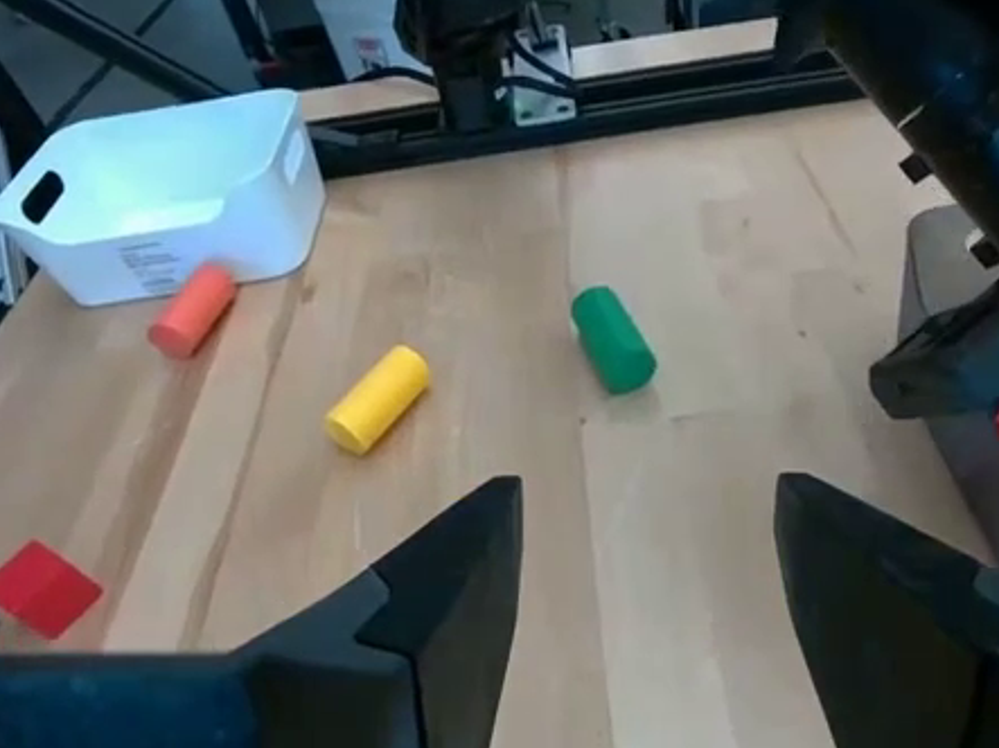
### Now find how far the green cylinder at x=609, y=341 is from the yellow cylinder at x=377, y=397. Use centimeters.
~13.0 centimeters

### Exceeds 2.1 centimeters in width: the green cylinder at x=609, y=341? (yes/no)
Yes.

